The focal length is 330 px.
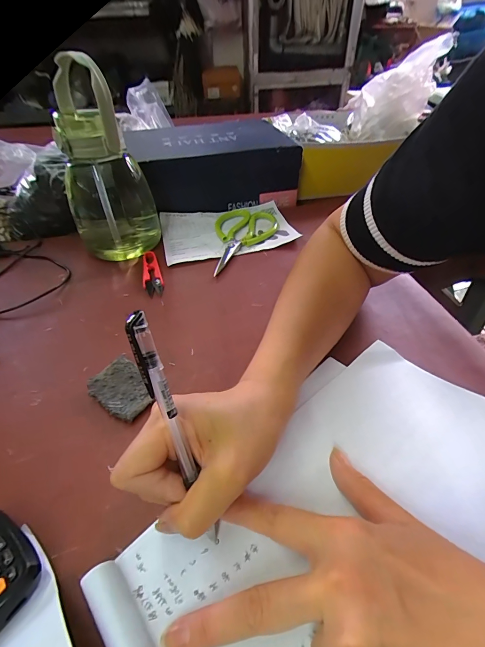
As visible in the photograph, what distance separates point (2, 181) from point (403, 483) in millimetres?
849

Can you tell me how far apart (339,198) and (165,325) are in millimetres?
475

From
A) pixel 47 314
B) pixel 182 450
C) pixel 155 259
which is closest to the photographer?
pixel 182 450

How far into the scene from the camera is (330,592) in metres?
0.158

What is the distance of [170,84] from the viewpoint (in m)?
2.041

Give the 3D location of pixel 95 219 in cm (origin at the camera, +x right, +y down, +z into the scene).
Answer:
(-23.8, -16.7, 53.5)

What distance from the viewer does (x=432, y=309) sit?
38.9cm

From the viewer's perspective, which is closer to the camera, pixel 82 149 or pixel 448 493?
pixel 448 493

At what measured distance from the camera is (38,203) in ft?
1.713

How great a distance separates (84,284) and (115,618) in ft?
1.220

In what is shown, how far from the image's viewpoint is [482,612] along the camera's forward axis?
0.142 m

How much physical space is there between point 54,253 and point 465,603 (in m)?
0.579

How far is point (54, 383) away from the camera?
33.3 cm

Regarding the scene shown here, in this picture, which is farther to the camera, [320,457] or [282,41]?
[282,41]

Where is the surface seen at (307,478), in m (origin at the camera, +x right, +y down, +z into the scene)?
(0.049, 0.117, 0.249)

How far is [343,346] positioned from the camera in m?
0.342

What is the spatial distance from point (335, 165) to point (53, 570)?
0.678 m

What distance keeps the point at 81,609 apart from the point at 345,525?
165mm

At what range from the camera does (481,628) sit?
0.448 ft

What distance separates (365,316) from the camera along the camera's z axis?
1.244 ft

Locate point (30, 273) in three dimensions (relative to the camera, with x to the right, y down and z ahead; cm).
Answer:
(-30.9, -7.2, 48.2)

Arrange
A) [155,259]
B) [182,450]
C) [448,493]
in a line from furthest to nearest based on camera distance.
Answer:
[155,259]
[448,493]
[182,450]
